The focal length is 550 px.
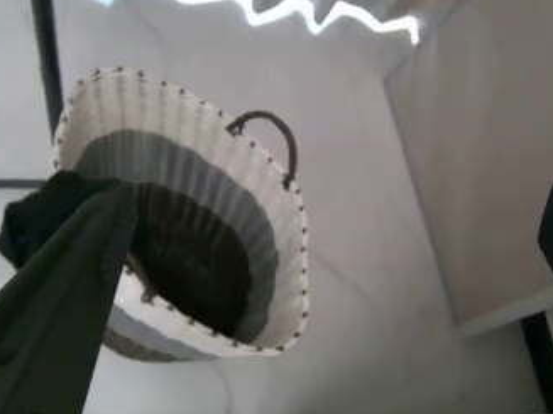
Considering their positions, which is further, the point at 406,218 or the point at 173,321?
the point at 406,218

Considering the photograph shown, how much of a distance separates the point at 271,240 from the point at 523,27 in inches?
30.34

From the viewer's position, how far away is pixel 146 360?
113.1 centimetres

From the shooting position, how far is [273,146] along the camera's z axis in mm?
1456

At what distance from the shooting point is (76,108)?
2.832 feet

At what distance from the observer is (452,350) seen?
134.7 centimetres

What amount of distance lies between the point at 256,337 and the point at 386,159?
2.573 feet

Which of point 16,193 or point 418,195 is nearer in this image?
point 16,193

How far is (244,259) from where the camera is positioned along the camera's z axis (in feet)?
3.698

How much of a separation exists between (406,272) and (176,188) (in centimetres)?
63.9

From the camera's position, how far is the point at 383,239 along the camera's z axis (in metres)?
1.426

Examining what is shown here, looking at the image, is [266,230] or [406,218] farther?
[406,218]

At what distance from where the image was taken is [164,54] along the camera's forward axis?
1.478m

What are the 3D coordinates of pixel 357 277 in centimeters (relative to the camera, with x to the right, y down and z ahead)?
(20.3, 17.8, 135.8)

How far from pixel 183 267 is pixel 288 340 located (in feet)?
1.388

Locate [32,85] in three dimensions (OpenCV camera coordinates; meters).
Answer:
(-0.580, -0.290, 1.320)

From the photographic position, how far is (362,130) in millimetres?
1568

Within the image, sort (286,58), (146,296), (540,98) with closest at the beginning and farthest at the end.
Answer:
(146,296)
(540,98)
(286,58)

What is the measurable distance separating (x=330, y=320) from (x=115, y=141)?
2.088 feet

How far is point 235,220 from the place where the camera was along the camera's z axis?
3.667 feet

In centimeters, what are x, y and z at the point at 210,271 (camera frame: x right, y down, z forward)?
(-13.8, 13.5, 115.2)

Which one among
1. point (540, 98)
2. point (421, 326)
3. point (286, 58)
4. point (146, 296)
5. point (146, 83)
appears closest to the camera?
point (146, 296)

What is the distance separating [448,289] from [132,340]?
0.819 meters
